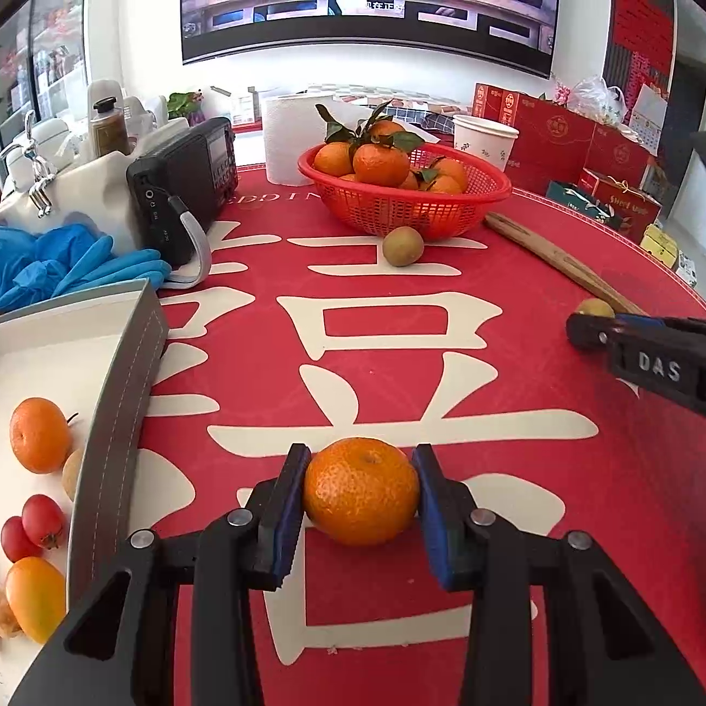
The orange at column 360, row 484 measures 0.035 m across.
